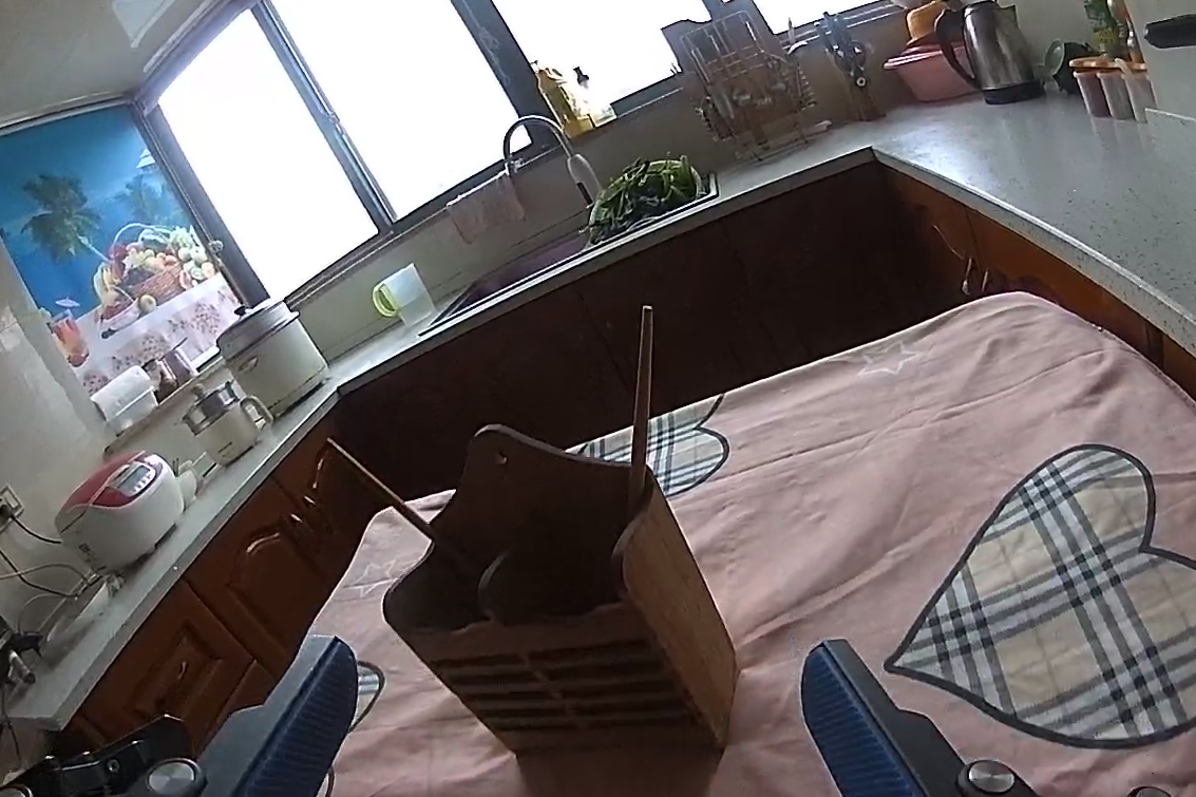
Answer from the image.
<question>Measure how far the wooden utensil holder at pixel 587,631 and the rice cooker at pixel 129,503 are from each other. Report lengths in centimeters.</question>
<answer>~129.9 cm</answer>
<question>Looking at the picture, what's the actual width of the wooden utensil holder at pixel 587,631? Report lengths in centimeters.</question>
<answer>~18.5 cm</answer>
